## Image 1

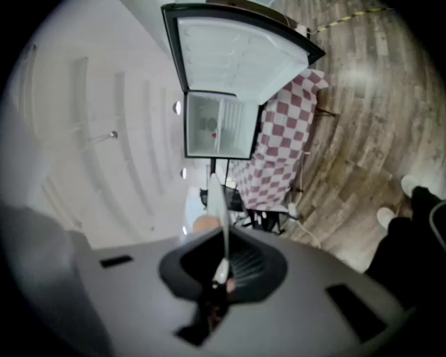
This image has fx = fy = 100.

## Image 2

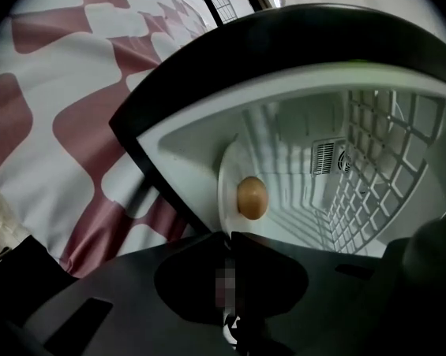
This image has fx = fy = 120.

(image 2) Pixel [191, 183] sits 9.4 centimetres from the camera.
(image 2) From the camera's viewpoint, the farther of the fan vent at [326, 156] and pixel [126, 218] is the fan vent at [326, 156].
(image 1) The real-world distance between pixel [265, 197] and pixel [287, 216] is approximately 61.5 centimetres.
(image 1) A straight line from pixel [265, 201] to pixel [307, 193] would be 58.3 centimetres long.
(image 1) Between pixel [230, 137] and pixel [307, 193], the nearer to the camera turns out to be pixel [230, 137].
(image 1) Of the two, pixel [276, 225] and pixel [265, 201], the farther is pixel [276, 225].
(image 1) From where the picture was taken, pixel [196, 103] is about 64.0 centimetres away.
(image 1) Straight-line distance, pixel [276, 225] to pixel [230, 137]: 110.9 centimetres.
